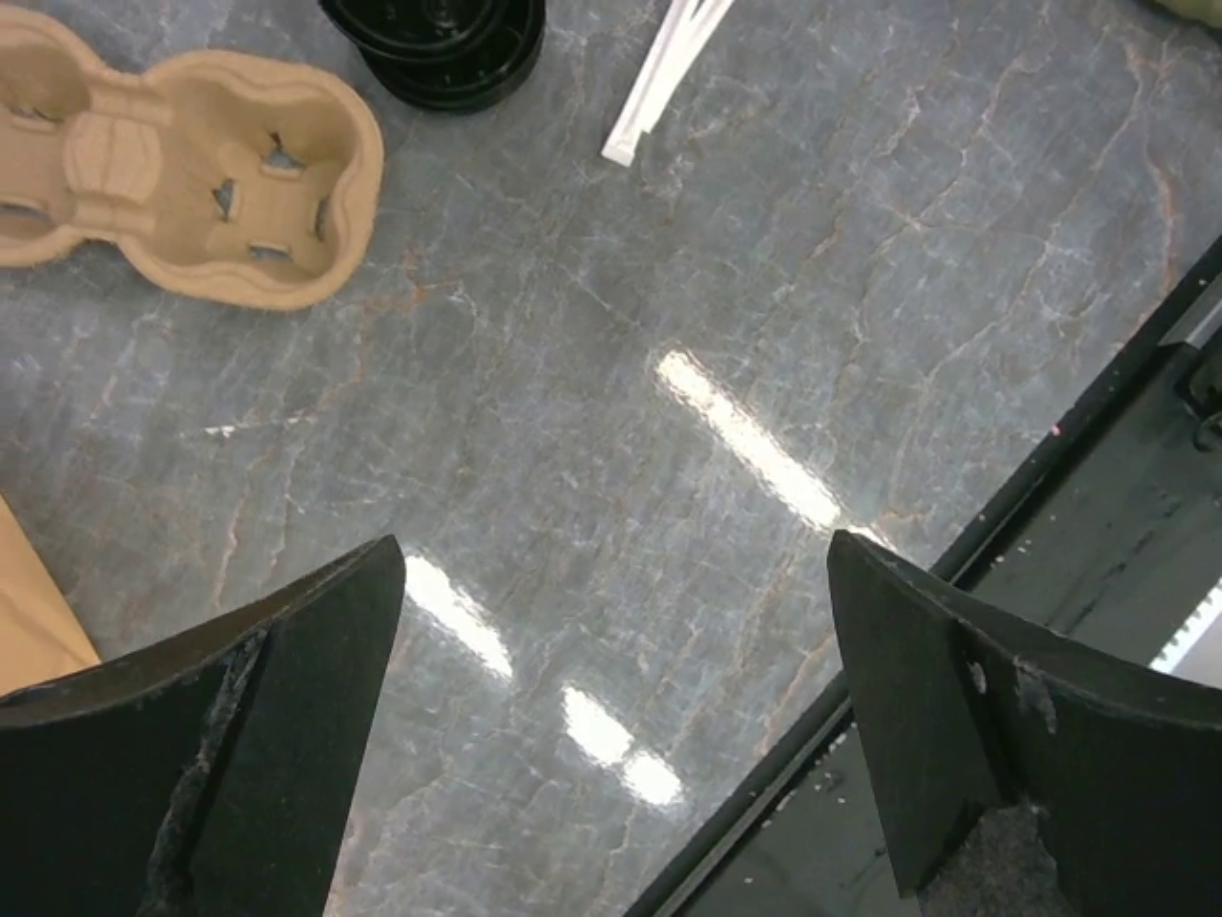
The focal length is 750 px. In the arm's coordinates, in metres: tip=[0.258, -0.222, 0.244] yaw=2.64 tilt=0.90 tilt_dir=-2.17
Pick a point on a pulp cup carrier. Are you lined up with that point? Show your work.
Pulp cup carrier: at (182, 172)
Where the gripper would land if it went straight down: (566, 506)
Error right in the image ≈ -0.169 m
Error up in the image ≈ 0.149 m
Image right, in the arm's axes = (cos(yaw), sin(yaw)) = (cos(2.64), sin(2.64)) = (-0.877, 0.481)
Image up, in the arm's axes = (-sin(yaw), cos(yaw)) = (-0.481, -0.877)
Move = error right × image right + error up × image up = -0.169 × (-0.877, 0.481) + 0.149 × (-0.481, -0.877) = (0.077, -0.212) m
Goal = tip + move = (0.258, -0.222) + (0.077, -0.212) = (0.335, -0.434) m
Length of the move = √(0.077² + (-0.212)²) = 0.226 m
Lined up (within 0.02 m)? 0.226 ≥ 0.02, so no
